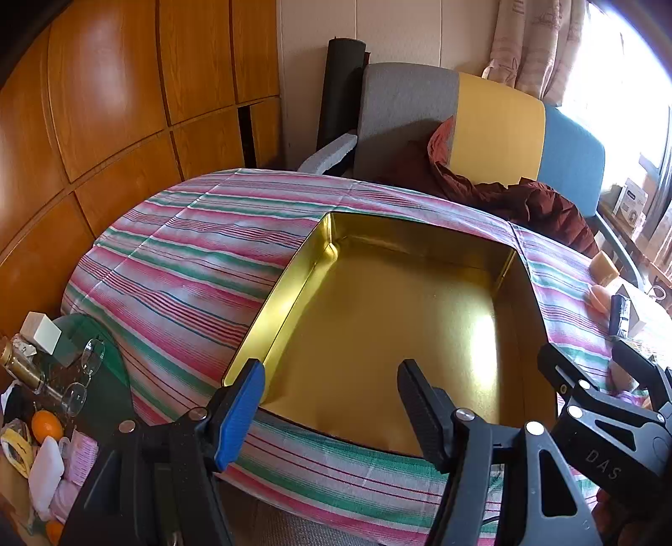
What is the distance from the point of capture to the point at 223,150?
0.876 m

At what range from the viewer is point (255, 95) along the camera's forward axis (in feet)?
2.957

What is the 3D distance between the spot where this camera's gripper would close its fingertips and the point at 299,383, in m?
0.114

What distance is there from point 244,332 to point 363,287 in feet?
0.485

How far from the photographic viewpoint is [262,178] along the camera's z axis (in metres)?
0.562

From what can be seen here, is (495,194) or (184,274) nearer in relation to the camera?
(184,274)

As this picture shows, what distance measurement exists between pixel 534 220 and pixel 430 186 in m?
0.332

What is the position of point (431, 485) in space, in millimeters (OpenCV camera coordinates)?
(83, 157, 154)

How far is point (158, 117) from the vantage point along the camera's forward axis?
0.525 metres

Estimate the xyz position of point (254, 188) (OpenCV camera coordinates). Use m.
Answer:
(-0.168, -0.232, 0.523)

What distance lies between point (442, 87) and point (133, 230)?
3.602 ft

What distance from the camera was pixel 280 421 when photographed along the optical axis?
20.2 centimetres

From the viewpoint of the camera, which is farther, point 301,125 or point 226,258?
point 301,125

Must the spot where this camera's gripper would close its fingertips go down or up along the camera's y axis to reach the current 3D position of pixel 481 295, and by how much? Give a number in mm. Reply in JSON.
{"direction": "up", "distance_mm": 31}

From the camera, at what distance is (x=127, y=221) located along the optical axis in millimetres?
475

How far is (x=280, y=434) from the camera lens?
0.636 ft

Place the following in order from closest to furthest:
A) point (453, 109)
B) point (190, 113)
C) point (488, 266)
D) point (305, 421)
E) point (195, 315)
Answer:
point (305, 421) → point (195, 315) → point (488, 266) → point (190, 113) → point (453, 109)

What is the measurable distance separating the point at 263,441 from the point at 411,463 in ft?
0.413

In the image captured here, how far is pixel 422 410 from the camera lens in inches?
3.22

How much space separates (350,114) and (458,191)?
1.993ft

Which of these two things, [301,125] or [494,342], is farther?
[301,125]

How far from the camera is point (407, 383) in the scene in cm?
10.0

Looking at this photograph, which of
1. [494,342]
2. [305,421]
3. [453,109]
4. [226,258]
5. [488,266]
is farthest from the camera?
[453,109]

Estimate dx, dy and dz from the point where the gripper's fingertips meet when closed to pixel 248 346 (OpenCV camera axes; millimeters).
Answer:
(-68, 10, 74)

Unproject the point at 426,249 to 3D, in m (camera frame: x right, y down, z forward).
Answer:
(0.134, -0.061, 0.341)

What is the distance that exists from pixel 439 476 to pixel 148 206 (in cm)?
75.8

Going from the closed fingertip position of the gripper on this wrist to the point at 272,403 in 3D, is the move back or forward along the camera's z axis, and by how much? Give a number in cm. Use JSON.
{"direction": "forward", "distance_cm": 8.5}
